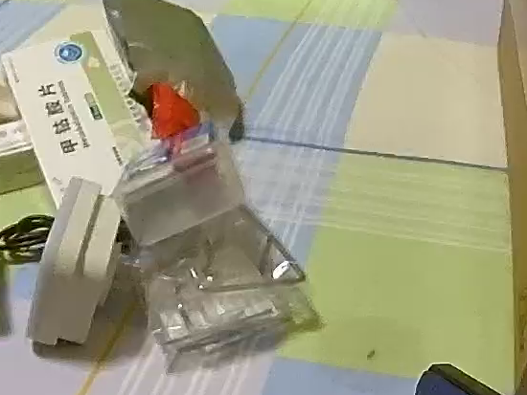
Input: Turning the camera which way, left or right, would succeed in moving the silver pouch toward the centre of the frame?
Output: Left
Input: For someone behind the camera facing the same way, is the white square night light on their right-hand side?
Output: No
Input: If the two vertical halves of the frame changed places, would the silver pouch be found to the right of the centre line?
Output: Yes
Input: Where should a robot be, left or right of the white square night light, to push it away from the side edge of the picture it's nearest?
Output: Left
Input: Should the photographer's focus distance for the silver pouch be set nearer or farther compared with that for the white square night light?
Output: Farther
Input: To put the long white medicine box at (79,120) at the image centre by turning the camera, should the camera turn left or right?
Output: Left
